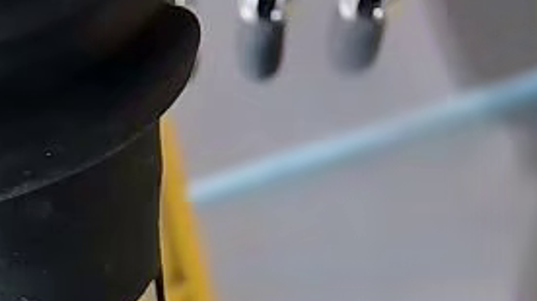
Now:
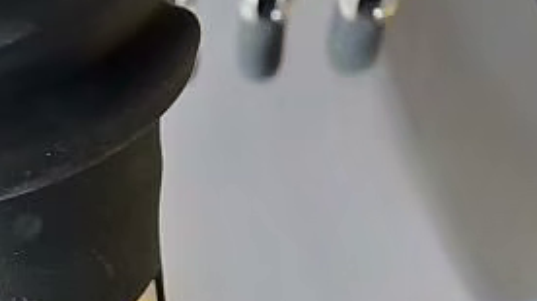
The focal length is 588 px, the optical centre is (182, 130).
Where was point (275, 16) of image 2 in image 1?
on the gripper
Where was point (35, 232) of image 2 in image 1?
on the gripper
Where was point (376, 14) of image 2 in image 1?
on the gripper
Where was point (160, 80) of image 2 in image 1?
on the gripper
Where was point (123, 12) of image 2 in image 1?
on the gripper
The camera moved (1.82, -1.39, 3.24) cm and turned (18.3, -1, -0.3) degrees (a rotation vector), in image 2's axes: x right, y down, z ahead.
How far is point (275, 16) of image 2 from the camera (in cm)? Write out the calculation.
Same point in image 1: it moves with the camera, so can't triangulate
Depth ≈ 16.8 cm
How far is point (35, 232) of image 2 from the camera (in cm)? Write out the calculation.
Same point in image 1: it moves with the camera, so can't triangulate
Depth ≈ 8.1 cm
